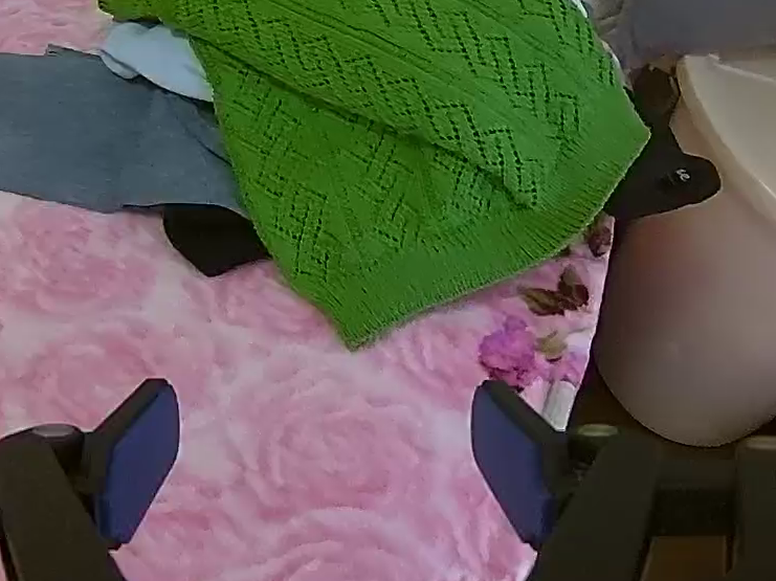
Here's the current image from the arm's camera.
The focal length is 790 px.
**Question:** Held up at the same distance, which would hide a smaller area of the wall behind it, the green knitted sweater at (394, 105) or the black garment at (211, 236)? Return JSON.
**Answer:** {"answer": "the black garment"}

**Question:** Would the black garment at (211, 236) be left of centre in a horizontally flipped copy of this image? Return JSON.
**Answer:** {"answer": "no"}

